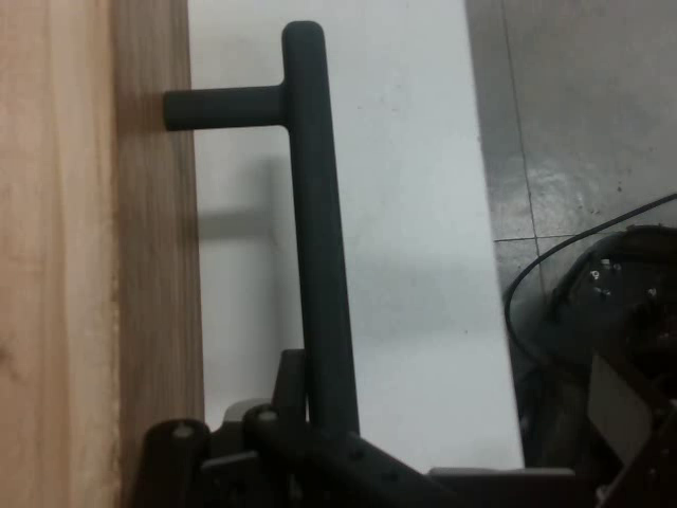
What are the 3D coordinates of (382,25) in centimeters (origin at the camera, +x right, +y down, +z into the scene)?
(2.0, -10.6, 29.8)

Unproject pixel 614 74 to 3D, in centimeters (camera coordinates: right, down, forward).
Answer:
(46.4, -30.2, 109.1)

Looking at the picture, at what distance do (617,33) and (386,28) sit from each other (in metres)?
0.969

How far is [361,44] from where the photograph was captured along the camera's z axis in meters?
0.296

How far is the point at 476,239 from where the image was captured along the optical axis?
10.85 inches

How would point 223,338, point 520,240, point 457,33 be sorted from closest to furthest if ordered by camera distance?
point 223,338, point 457,33, point 520,240

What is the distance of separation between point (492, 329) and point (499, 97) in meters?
0.881

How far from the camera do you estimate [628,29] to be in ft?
3.648

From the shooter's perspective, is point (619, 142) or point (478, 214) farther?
point (619, 142)

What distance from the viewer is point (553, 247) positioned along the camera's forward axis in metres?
1.019

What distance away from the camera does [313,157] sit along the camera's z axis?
0.172 m

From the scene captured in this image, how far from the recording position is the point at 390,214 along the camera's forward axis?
27.8 cm

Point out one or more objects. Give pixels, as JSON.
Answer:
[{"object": "bar", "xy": [318, 233]}]

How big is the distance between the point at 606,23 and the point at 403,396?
41.65 inches

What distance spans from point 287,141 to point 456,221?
83 millimetres

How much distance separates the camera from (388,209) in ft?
0.914

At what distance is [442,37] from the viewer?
0.974 ft

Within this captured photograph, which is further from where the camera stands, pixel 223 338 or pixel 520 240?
pixel 520 240
